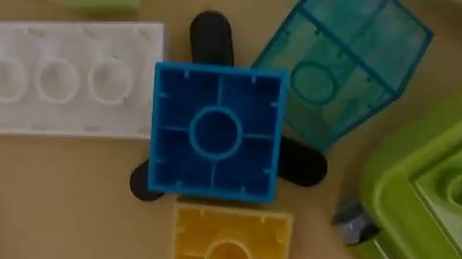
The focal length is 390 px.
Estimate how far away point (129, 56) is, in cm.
10.9
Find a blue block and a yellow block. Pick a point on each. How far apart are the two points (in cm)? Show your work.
Blue block: pixel (217, 115), depth ≈ 9.7 cm
Yellow block: pixel (230, 251), depth ≈ 11.2 cm
Offset across the image ≈ 3.7 cm
Depth offset = 11.2 − 9.7 = 1.5 cm
Distance = √(offset across the image² + depth offset²) = √(3.7² + 1.5²) = 4.0 cm
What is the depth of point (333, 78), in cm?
9.6
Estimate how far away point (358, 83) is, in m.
0.094
